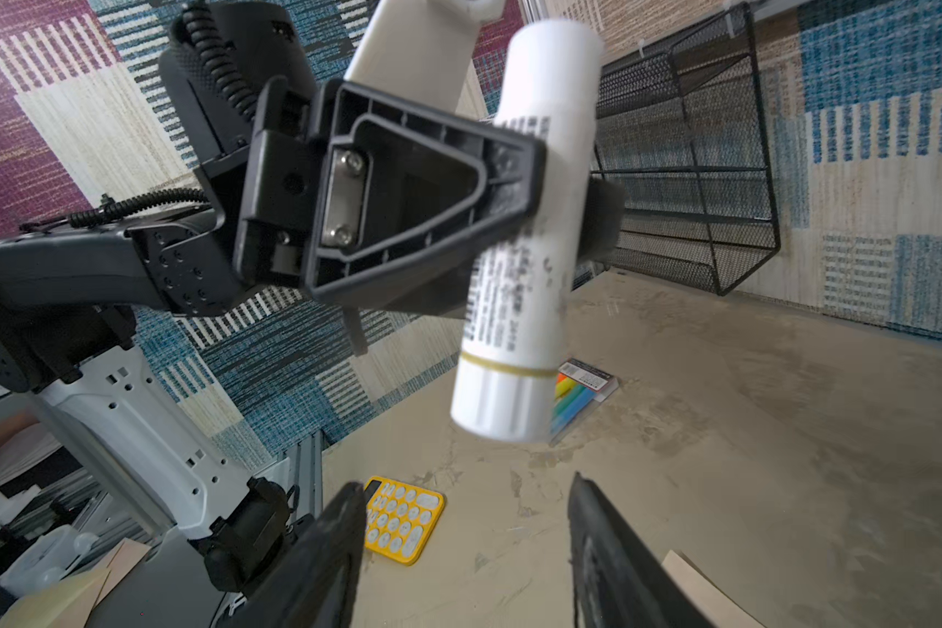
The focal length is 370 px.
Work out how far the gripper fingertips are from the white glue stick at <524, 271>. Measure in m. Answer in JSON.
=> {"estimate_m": 0.058}
